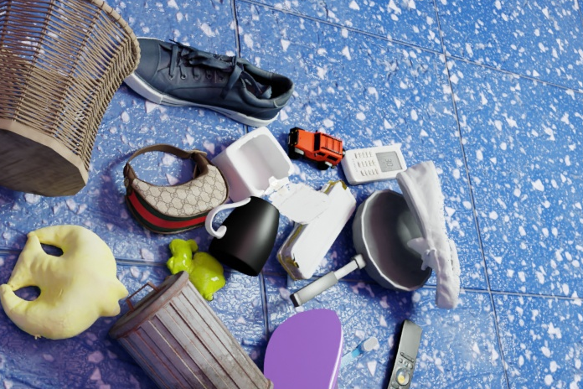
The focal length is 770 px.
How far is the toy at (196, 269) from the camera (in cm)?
111.4
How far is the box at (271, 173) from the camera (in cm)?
119.9
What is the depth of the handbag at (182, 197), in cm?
113.1
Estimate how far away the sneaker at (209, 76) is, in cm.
118.0
